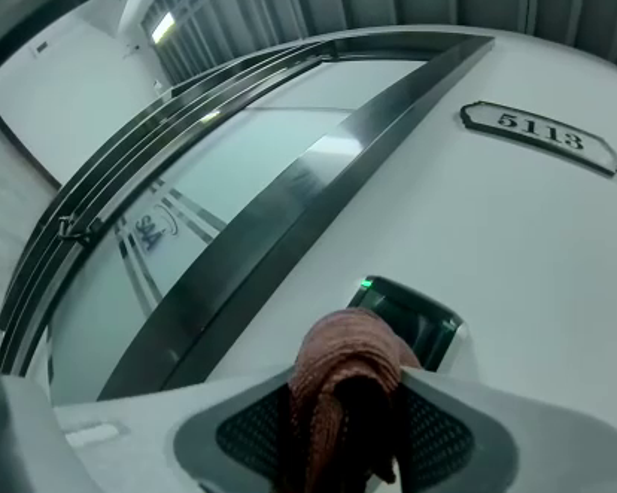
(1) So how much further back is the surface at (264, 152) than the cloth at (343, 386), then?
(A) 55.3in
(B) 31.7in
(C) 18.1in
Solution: (C)
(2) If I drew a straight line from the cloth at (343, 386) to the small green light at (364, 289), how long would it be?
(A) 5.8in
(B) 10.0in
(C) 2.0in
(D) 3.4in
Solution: (D)
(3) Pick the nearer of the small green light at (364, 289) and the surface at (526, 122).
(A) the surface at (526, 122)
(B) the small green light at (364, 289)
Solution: (B)
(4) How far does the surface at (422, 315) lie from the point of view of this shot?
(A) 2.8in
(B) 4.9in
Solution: (B)
